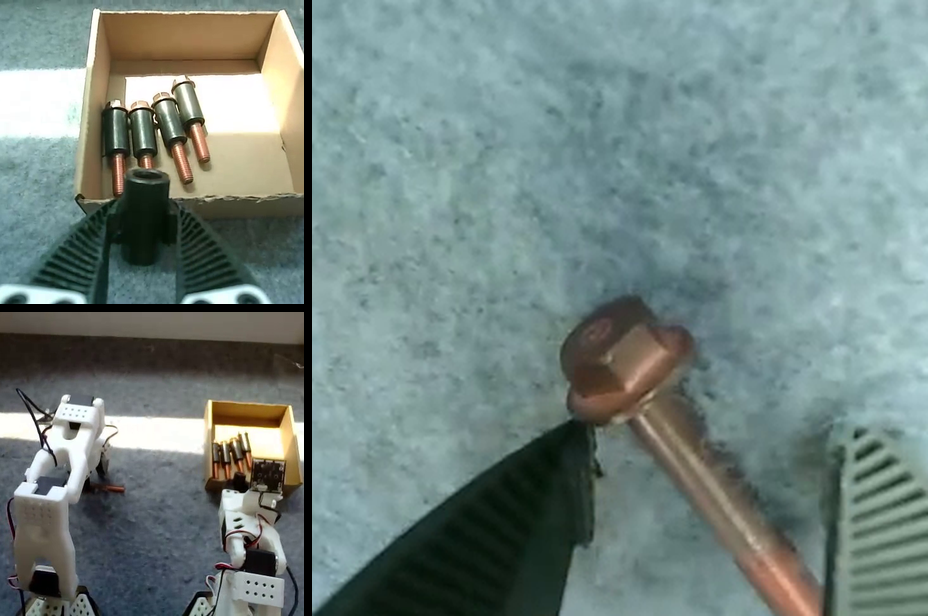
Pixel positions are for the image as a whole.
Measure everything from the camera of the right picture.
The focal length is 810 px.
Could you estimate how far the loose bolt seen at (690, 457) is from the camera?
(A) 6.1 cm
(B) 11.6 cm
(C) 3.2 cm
B
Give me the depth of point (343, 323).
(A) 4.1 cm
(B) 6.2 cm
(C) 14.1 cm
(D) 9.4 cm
C
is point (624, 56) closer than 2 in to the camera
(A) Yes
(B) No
B
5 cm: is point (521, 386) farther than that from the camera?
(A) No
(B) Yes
B
